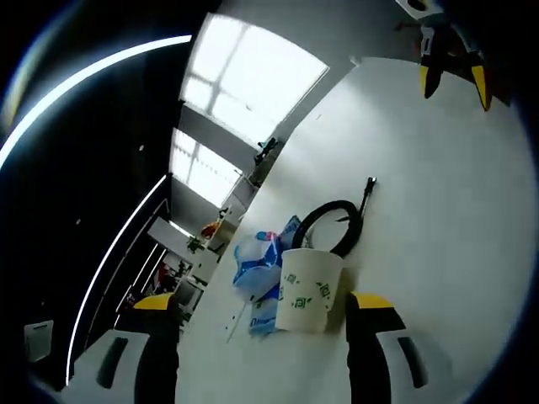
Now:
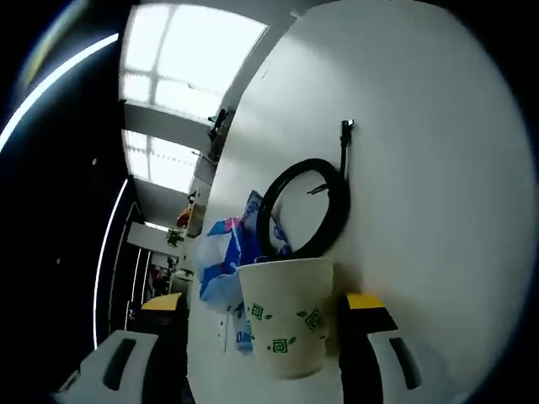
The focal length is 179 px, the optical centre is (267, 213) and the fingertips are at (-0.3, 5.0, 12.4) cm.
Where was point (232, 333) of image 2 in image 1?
[246, 320]
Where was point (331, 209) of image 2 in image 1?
[348, 234]
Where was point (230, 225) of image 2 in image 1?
[269, 236]
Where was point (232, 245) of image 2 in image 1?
[270, 250]
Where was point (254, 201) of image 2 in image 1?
[294, 223]
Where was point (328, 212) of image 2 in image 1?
[346, 235]
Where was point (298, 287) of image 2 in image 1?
[323, 268]
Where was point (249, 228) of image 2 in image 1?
[284, 242]
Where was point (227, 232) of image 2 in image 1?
[267, 241]
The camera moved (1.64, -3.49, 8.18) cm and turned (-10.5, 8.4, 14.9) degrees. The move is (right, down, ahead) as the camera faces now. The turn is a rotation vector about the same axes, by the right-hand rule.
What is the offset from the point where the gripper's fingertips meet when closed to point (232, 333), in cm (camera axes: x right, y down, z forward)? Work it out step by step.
In image 1: (246, 320)
Lens distortion: too large to triangulate
Depth by eye ≈ 29.2 cm
Right of the camera ≈ -7.1 cm
Down from the camera ≈ 24.1 cm
From the fingertips = (right, down, depth) − fingertips = (-7.1, 24.1, 29.2) − (-0.3, 5.0, 12.4) = (-6.8, 19.1, 16.8) cm
Would closing now pinch that exact spot? no
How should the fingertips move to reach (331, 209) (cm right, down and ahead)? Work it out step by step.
In image 1: (348, 234)
Lens distortion: small
Corrected for the turn = (348, 234) rotated by (10.5, -8.4, -14.9) degrees = (317, 184)
Disparity in y = 184 − 209 = -25 px
Pixels from centre = 184 − 213 = -29 px
Depth = (focal length × move down − pixels from centre × move ahead) / disparity = (179 × (-3.49) − (-29) × 8.18) / (-25) = (-624.71 − (-237.22)) / (-25) = -387.49 / (-25) = 15.5 cm
Right of the camera ≈ 5.8 cm
Down from the camera ≈ -0.3 cm
From the fingertips = (right, down, depth) − fingertips = (5.8, -0.3, 15.5) − (-0.3, 5.0, 12.4) = (6.1, -5.3, 3.1) cm
Would closing now pinch that exact spot? no
